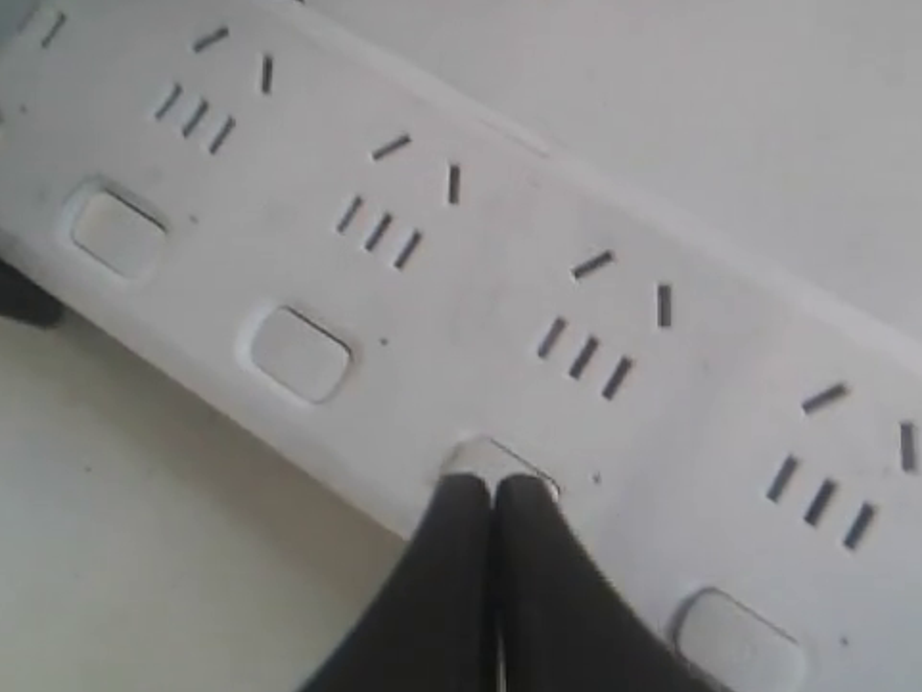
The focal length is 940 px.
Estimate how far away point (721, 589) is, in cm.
13.0
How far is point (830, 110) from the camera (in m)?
0.193
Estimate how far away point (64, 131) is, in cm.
16.6
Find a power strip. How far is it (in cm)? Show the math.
Position in the image: (409, 292)
Edge pixels: (370, 512), (565, 156)
Apparent span = √((565 − 370)² + (512 − 156)²) = 406 px
True span ≈ 6.5 cm
Depth = focal length × true span / apparent span = 940 × 6.5 / 406 = 15.0 cm
